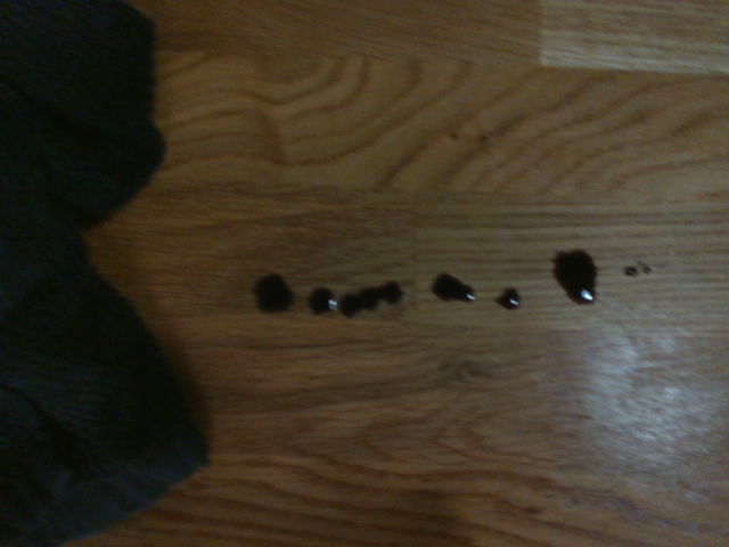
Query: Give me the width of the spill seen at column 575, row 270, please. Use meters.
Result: 0.016
